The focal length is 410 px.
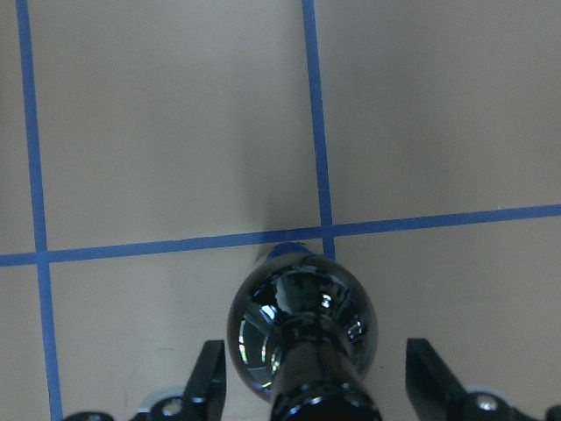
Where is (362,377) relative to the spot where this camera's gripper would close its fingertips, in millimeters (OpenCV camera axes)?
(26, 22, 34)

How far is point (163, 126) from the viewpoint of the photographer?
1.131ft

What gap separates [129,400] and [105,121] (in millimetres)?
238

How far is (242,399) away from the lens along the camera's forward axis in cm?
11.9

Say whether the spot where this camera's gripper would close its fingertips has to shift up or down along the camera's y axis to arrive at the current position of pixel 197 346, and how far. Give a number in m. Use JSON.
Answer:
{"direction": "down", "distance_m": 0.057}

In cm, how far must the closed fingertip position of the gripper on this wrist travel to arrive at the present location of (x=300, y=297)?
2.9

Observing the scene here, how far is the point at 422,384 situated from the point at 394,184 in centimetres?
24.2

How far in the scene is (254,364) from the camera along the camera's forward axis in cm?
18.0

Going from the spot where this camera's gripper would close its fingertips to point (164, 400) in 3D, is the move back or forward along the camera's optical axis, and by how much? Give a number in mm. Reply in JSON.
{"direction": "back", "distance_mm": 50}

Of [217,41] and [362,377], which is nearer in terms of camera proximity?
[362,377]

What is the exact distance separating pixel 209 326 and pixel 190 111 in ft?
0.602

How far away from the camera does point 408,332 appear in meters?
0.349

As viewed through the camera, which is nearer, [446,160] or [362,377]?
[362,377]

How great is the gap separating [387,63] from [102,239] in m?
0.285

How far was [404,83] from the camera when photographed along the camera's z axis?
0.349 meters

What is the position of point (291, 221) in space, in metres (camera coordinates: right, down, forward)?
(0.006, 0.010, 0.347)

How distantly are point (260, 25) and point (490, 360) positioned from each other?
0.350 metres

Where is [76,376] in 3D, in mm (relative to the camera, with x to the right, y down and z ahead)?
(-176, 142, 343)

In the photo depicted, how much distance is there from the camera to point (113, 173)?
1.127 feet

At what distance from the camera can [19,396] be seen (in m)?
0.342

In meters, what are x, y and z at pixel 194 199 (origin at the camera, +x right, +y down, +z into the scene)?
(-0.077, -0.009, 0.345)

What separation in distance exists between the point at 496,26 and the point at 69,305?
0.438 metres

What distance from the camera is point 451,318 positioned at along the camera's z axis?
350 mm

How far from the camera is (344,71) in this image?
34.8 centimetres
